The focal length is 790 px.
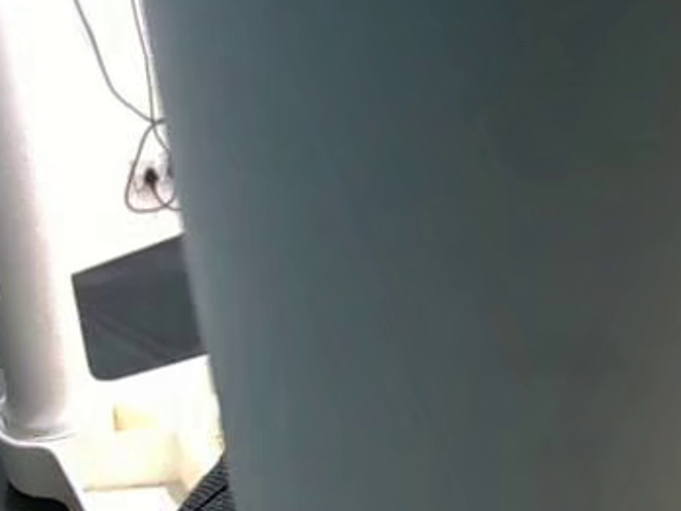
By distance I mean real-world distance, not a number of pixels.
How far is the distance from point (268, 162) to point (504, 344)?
1.7 centimetres

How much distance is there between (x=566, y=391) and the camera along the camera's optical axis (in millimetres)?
43

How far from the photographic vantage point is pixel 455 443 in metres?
0.046

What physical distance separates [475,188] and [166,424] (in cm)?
37.0

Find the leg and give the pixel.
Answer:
(566, 235)

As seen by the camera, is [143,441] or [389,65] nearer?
[389,65]

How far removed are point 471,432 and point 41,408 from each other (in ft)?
1.252

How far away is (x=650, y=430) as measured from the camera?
1.72 inches

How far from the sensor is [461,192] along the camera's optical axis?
41mm

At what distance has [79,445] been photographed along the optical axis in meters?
0.378

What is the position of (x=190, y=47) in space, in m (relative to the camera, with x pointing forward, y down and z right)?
(0.047, -0.012, -0.009)

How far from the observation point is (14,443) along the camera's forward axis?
376 mm

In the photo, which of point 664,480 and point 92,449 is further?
point 92,449

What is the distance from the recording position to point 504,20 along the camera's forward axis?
3.7 centimetres

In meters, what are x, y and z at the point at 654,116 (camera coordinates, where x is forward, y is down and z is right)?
(0.037, -0.007, 0.015)

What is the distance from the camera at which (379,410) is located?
0.048 meters
